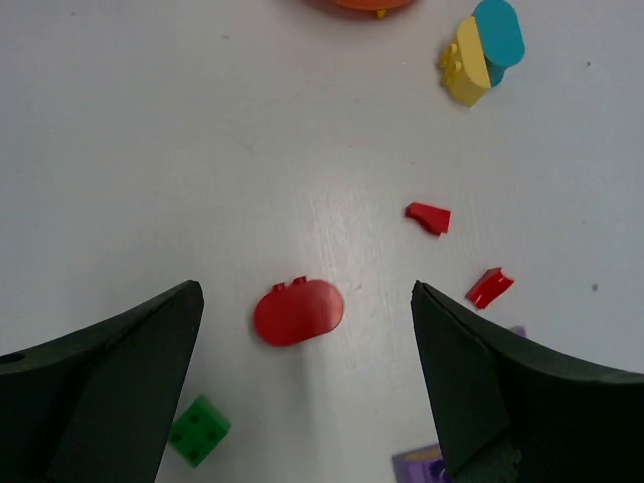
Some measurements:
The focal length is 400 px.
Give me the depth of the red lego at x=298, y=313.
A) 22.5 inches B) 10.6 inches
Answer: B) 10.6 inches
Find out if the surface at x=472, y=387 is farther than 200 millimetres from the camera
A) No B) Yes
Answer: A) No
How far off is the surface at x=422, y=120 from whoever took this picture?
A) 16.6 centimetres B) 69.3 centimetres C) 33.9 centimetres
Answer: C) 33.9 centimetres
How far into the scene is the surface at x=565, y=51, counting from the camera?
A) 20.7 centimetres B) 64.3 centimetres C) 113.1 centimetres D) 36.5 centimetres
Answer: D) 36.5 centimetres
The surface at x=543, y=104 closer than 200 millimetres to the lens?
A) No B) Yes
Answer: A) No
